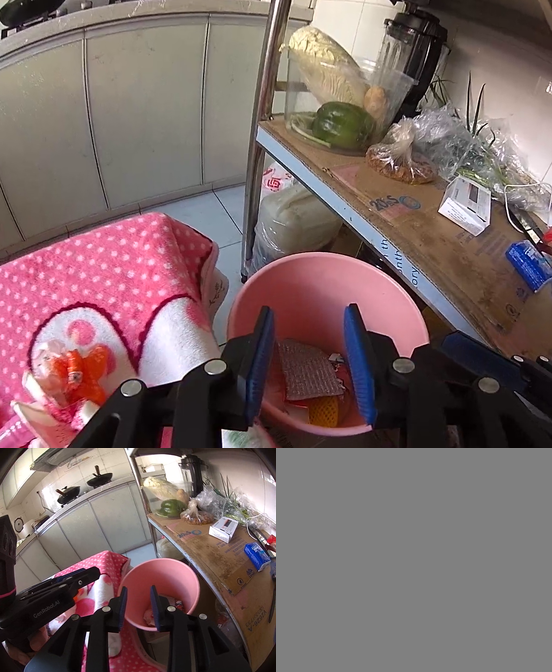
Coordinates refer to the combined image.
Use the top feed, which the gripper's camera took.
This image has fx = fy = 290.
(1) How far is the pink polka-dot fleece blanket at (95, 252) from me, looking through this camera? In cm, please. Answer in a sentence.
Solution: The depth is 27.1 cm.
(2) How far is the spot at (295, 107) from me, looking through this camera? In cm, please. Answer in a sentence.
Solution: The depth is 49.4 cm.
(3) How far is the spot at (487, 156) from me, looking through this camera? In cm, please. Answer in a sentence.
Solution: The depth is 40.9 cm.
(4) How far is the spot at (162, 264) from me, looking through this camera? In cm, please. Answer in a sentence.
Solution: The depth is 26.8 cm.
